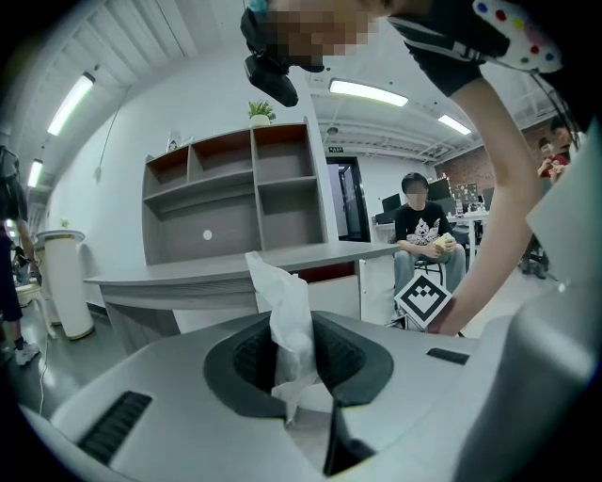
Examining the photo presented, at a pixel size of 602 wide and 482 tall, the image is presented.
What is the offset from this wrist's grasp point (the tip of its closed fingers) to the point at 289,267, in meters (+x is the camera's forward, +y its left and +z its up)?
(0.117, 0.025, 0.010)

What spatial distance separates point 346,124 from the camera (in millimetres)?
2276

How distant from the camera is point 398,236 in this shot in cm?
105.0

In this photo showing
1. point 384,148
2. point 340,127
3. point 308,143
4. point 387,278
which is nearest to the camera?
point 308,143

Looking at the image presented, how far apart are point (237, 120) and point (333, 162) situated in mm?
3489

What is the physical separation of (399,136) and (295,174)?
3.787 m

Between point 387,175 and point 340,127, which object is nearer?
point 340,127

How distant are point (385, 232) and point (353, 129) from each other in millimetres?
2517

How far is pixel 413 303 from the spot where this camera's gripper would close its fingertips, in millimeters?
179

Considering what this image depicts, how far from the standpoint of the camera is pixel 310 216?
684 millimetres

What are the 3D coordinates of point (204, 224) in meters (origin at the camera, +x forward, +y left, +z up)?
(0.639, 0.483, 0.085)

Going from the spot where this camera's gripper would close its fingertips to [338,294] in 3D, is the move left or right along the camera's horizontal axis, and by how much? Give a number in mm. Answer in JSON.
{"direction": "right", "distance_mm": 71}

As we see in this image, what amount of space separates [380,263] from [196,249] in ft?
10.018

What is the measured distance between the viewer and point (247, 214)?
0.660 m

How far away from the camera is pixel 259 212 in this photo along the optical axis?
21.28 inches

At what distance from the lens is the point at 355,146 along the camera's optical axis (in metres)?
3.152

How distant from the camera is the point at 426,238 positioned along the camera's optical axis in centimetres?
91.9

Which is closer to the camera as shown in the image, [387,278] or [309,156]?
[309,156]

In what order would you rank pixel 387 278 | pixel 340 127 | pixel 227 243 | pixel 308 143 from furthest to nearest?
pixel 340 127
pixel 387 278
pixel 227 243
pixel 308 143

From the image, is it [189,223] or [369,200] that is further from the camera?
[369,200]

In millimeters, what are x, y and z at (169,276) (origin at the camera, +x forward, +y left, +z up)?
(234, 276, -74)

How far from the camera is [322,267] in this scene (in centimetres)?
26.9

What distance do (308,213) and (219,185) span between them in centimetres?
44.4

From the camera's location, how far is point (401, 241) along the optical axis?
0.990 m

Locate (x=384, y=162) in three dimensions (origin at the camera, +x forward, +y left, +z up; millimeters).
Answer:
(3520, -2487, 2337)

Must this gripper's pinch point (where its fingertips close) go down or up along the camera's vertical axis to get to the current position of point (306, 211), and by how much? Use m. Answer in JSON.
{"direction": "up", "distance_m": 0.200}

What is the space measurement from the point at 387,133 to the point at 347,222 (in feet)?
8.797
